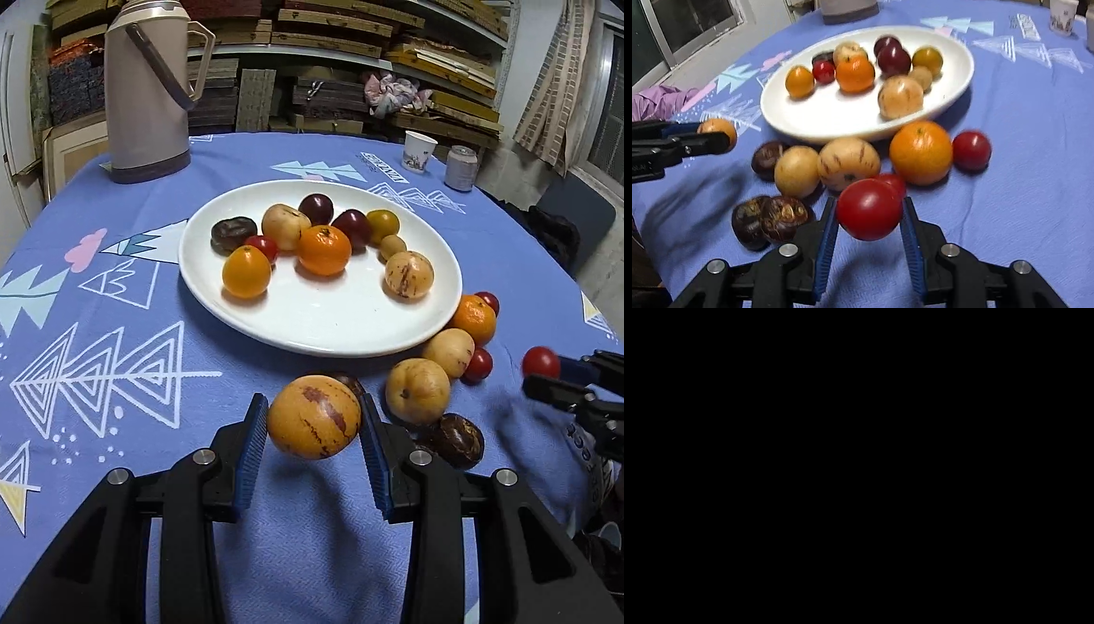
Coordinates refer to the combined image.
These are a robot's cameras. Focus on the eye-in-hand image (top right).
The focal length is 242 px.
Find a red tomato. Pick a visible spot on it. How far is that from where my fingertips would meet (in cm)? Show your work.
Where the fingertips would meet: at (869, 211), depth ~ 12.9 cm
Red tomato: at (869, 209), depth ~ 10.2 cm
Ahead = object depth - fingertip depth = 10.2 - 12.9 = -2.7 cm
Right of the fingertips ~ 0.0 cm
Down from the fingertips ~ -0.9 cm
Distance = sqrt(ahead**2 + right**2 + down**2) = sqrt((-2.7)**2 + 0.0**2 + (-0.9)**2) = 2.8 cm
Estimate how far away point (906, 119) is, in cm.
18.4
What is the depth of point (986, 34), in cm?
37.4
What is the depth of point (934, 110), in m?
0.188
